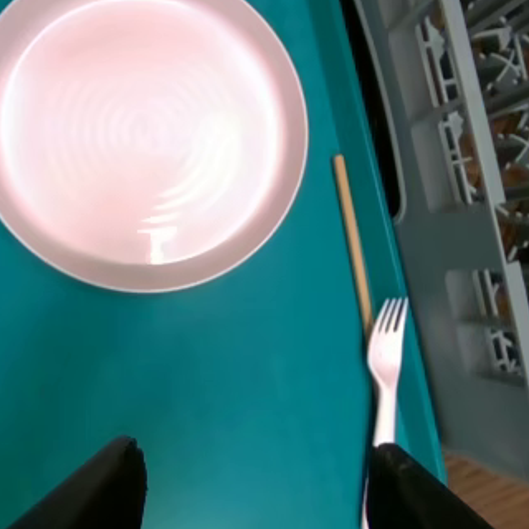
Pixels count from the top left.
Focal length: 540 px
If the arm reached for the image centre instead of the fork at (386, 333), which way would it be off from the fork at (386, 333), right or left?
Left.
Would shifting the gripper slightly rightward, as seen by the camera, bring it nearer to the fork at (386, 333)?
Yes.
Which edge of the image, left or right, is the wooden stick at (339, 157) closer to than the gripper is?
Right.
